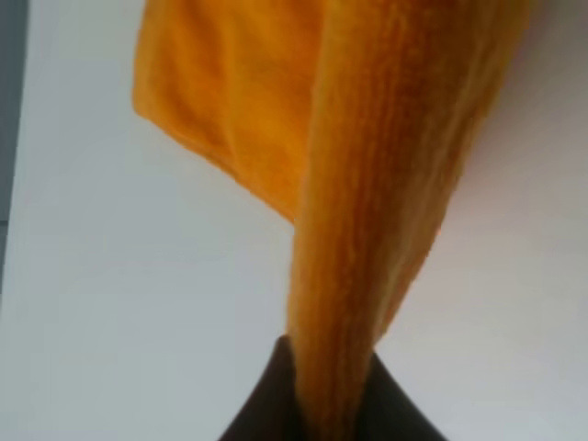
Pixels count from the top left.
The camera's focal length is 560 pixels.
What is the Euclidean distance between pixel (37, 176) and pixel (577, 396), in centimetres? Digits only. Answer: 36.1
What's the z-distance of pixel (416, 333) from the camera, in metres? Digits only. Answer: 0.260
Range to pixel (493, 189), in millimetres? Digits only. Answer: 233
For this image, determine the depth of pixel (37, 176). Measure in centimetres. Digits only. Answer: 40.4
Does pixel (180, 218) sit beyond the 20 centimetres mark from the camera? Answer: yep
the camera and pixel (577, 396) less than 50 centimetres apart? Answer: yep
